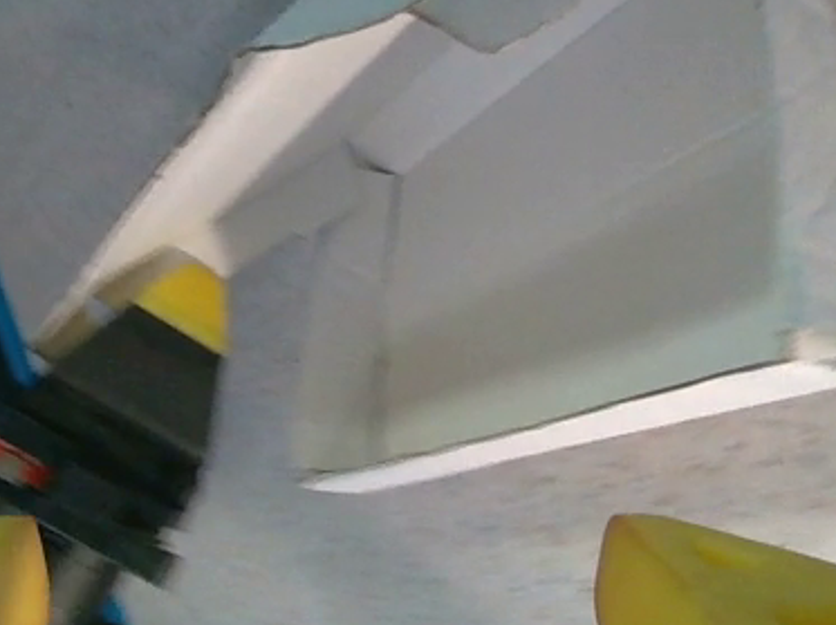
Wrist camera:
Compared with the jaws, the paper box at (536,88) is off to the right.
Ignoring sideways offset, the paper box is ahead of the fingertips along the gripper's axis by 21 cm.
